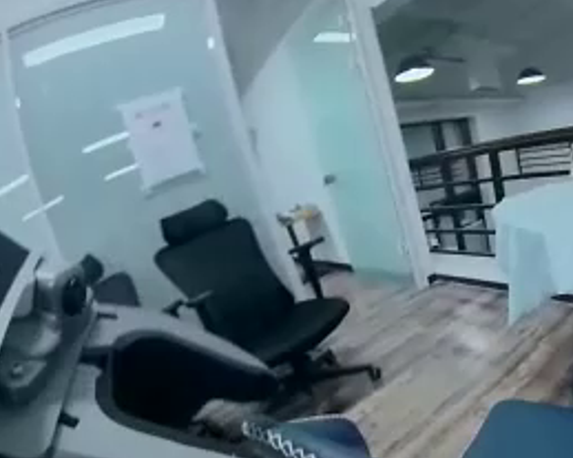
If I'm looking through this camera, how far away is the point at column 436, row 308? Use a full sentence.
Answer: The scene depth at the point at column 436, row 308 is 2.00 m.
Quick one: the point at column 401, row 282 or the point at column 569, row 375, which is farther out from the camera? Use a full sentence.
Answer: Between the point at column 569, row 375 and the point at column 401, row 282, the object deeper in the scene is the point at column 401, row 282.
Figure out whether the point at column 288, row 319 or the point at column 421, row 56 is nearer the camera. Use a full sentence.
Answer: Comparing how far the point at column 421, row 56 and the point at column 288, row 319 are from the camera, the nearer is the point at column 288, row 319.
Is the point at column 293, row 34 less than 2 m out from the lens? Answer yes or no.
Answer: No.
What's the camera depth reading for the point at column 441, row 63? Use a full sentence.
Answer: Along the camera's viewing axis, the point at column 441, row 63 is 4.49 m out.
